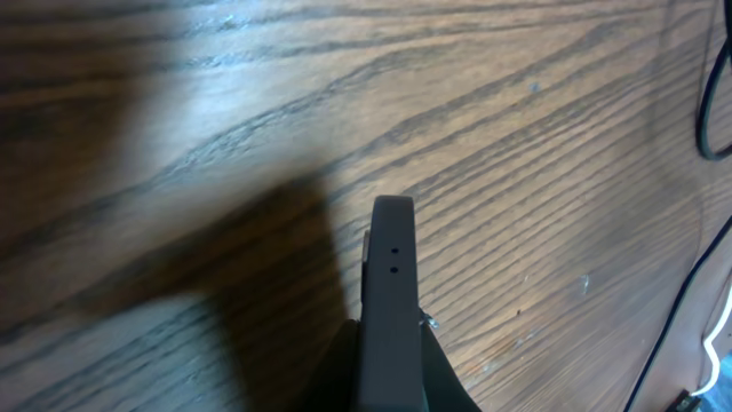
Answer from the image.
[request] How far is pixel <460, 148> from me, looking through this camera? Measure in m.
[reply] From the viewpoint of this photo, pixel <460, 148> is 0.125 m away.
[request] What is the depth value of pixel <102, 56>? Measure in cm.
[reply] In camera coordinates, pixel <102, 56> has a depth of 6.8 cm.
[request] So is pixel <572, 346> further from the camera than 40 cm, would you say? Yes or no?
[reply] no
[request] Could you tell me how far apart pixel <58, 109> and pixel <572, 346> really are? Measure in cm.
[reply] A straight line from pixel <58, 109> to pixel <572, 346> would be 27.5 cm long.
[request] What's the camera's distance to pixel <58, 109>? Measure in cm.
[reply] In this image, the depth of pixel <58, 109> is roughly 6.7 cm.
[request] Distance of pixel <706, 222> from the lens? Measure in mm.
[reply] Pixel <706, 222> is at a depth of 307 mm.
